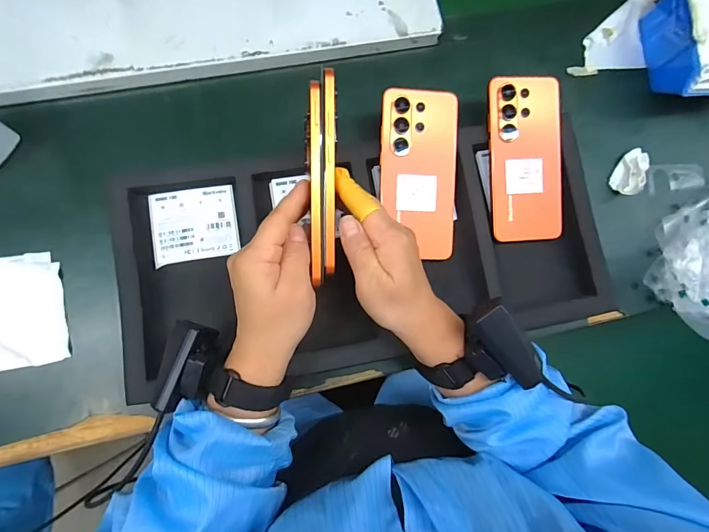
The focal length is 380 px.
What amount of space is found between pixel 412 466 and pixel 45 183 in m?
0.436

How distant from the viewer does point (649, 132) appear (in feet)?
1.446

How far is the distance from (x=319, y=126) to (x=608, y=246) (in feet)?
1.180

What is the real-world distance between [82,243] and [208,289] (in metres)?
0.131

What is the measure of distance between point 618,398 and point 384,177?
0.786m

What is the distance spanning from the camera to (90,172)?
1.252 feet

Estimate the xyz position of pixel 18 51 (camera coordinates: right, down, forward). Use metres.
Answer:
(-0.333, -0.212, 0.377)

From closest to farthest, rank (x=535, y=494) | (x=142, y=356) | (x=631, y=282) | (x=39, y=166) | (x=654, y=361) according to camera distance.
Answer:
(x=535, y=494), (x=142, y=356), (x=39, y=166), (x=631, y=282), (x=654, y=361)

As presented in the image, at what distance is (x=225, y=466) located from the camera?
0.284 metres

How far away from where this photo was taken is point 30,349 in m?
0.353

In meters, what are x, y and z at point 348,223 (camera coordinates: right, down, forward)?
(-0.005, -0.034, 0.307)

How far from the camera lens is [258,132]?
40.7cm

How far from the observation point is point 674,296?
1.371 ft

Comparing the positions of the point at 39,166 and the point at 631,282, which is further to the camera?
the point at 631,282

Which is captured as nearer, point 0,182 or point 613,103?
point 0,182

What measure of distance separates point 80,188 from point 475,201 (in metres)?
0.398

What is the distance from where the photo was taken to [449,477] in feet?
0.940

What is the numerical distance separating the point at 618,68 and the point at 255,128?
0.434m

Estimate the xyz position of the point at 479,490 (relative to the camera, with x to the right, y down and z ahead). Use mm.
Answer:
(88, 159, 270)

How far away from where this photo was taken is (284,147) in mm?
406

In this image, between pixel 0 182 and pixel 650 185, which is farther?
pixel 650 185

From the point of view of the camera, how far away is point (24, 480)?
0.527 m

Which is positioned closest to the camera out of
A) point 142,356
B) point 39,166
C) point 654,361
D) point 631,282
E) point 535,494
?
point 535,494
